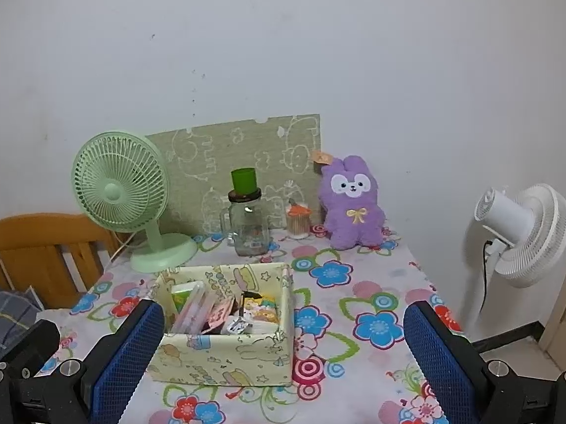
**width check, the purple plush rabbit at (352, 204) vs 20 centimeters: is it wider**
No

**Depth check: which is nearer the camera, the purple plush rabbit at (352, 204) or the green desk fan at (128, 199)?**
green desk fan

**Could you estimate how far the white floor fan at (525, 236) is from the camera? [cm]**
58.6

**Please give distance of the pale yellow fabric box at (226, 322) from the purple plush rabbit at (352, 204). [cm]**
38.6

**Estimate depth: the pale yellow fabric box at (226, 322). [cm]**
37.1

